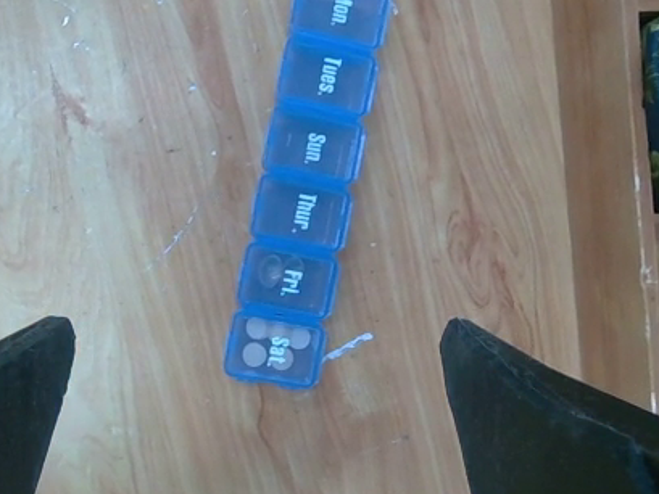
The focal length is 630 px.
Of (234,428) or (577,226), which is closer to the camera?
(234,428)

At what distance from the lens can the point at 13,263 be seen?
251 millimetres

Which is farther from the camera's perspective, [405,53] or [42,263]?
[405,53]

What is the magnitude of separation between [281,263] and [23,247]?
0.108 m

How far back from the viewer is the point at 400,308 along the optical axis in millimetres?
289

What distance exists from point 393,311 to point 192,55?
144mm

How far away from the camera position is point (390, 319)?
0.288 meters

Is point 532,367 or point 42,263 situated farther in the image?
point 42,263

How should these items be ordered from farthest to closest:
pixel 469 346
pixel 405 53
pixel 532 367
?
1. pixel 405 53
2. pixel 469 346
3. pixel 532 367

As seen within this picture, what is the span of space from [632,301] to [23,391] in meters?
0.239

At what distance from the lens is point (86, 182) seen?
0.845 ft

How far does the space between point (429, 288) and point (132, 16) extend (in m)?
0.177

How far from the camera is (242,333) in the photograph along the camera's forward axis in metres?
0.251

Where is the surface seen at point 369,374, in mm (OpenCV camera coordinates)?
(18, 58, 286)

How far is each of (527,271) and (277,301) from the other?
0.124 metres

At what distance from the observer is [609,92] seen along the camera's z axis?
10.63 inches

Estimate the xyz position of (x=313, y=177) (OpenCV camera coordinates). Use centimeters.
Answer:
(-0.7, -2.8, 25.6)

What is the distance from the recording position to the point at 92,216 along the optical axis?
0.847ft

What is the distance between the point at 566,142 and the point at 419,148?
0.071 meters

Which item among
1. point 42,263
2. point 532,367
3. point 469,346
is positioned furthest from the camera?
point 42,263

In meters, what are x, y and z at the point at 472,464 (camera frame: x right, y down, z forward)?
(0.029, 0.045, 0.130)

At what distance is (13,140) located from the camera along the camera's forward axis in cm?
25.1

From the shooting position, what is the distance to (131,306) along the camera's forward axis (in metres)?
0.262
